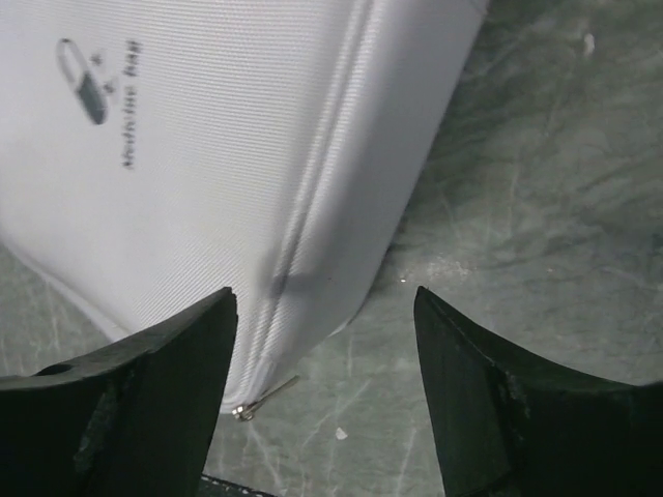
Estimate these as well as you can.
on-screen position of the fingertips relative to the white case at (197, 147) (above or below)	Below
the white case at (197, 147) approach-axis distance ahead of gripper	4.0 centimetres
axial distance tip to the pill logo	8.5 centimetres
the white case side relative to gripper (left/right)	Left
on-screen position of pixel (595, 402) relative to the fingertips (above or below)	Below
